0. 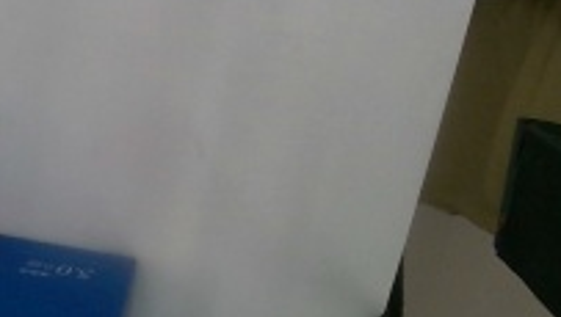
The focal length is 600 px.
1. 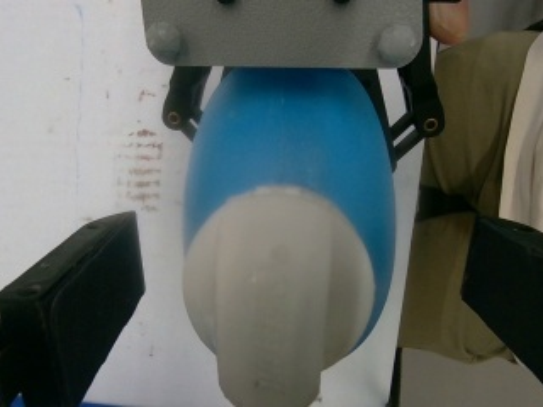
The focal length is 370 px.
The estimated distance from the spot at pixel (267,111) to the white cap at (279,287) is 35 mm.
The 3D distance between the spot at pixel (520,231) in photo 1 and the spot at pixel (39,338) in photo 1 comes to 115 mm.
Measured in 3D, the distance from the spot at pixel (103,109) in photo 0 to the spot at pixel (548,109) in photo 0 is 279 mm.
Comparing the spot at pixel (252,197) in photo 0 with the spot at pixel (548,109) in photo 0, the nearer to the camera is the spot at pixel (252,197) in photo 0.
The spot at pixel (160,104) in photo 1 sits 317 mm from the camera.
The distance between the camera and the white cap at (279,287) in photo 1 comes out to 53 mm.
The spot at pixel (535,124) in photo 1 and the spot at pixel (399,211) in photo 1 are 171 mm apart.
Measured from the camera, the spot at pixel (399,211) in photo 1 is 317 mm away.
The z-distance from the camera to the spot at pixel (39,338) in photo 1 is 70 mm.
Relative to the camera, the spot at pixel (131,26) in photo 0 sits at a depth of 283 mm.
